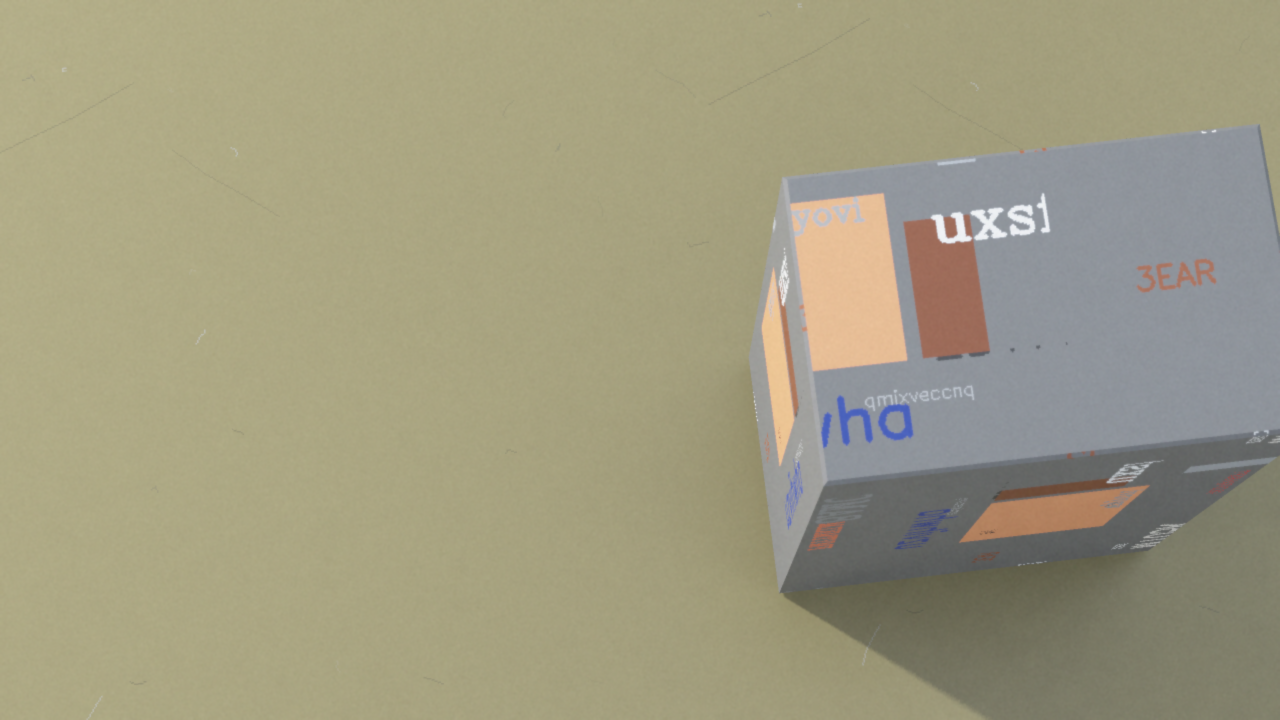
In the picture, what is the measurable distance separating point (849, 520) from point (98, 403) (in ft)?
0.70

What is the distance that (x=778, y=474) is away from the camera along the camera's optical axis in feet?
1.84

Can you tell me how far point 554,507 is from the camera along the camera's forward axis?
1.999 ft

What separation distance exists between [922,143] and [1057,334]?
17.8 cm

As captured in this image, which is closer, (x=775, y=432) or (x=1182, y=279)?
(x=1182, y=279)

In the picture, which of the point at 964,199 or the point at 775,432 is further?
the point at 775,432

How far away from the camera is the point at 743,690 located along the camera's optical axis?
1.967ft

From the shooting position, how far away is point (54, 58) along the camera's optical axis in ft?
2.08

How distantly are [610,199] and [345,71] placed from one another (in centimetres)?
7.6

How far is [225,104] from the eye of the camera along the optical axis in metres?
0.63

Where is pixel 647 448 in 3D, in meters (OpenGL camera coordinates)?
(0.002, -0.022, -0.613)

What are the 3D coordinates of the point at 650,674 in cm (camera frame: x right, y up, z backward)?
(0.3, -7.6, -60.0)

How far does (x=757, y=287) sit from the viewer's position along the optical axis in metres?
0.62

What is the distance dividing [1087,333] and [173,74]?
27.6 cm

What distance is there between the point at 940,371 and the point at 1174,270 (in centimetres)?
4.8

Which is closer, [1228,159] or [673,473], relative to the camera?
[1228,159]

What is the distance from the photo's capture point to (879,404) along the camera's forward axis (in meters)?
0.46

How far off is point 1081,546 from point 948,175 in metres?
0.15

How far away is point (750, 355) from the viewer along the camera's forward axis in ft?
2.00

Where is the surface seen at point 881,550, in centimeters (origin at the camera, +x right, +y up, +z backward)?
(5.4, -4.2, -54.9)

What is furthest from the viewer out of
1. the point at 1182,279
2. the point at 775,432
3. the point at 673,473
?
the point at 673,473

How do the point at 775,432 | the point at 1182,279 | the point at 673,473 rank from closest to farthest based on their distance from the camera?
the point at 1182,279, the point at 775,432, the point at 673,473

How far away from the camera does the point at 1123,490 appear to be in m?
0.50
